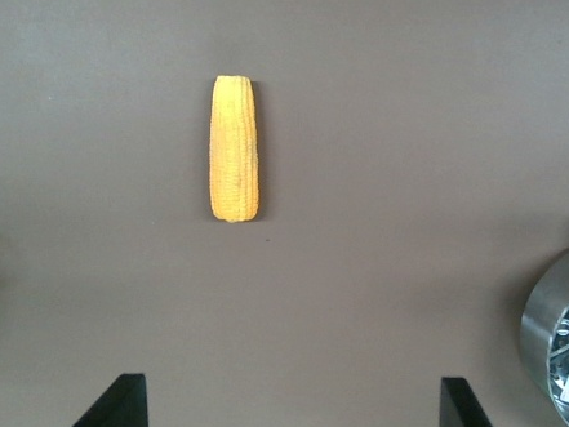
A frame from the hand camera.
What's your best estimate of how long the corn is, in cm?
15
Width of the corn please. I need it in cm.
5
